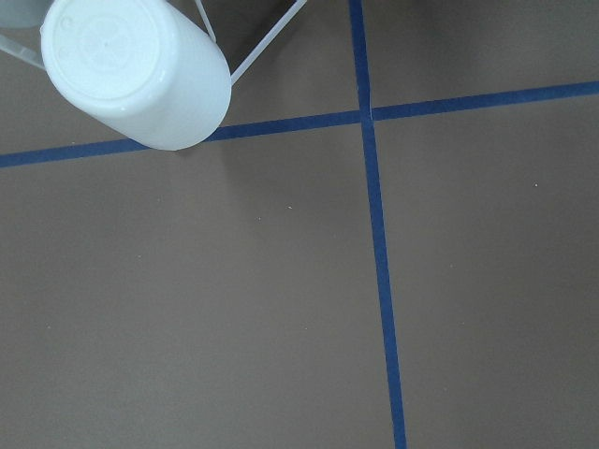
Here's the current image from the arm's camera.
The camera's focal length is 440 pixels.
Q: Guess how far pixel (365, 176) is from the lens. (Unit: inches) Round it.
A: 13in
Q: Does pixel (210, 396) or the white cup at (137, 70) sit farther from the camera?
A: pixel (210, 396)
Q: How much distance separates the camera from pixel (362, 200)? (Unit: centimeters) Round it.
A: 34cm
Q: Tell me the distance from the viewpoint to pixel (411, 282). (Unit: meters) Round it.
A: 0.35m
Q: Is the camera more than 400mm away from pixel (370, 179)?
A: no
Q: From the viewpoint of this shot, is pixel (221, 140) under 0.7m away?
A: yes
